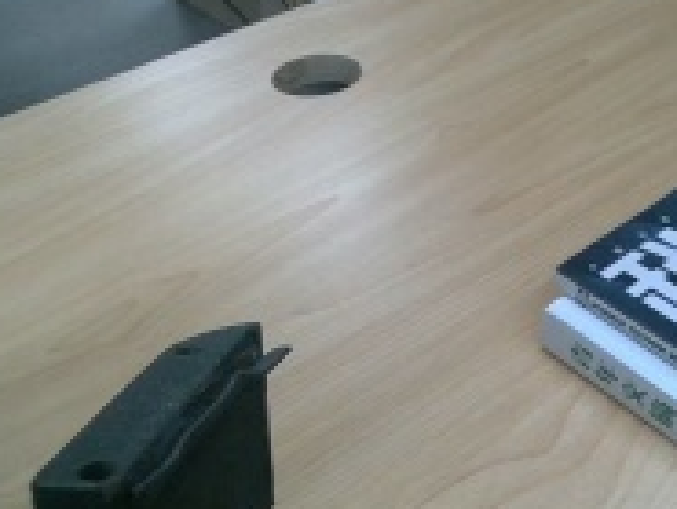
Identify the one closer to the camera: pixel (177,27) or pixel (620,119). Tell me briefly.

The closer one is pixel (620,119).

